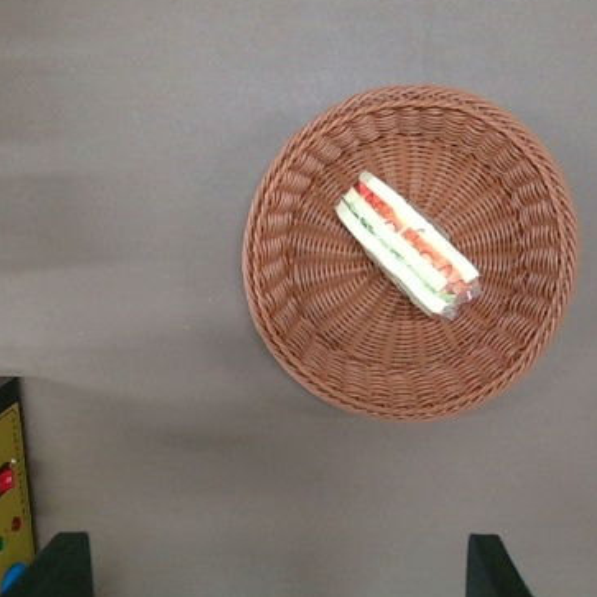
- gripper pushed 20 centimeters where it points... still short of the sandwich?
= Yes.
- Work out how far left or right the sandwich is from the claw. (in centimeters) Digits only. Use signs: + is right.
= 7.6
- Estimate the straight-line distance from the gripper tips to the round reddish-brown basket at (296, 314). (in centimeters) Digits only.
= 44.7
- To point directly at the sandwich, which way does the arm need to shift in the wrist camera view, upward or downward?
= up
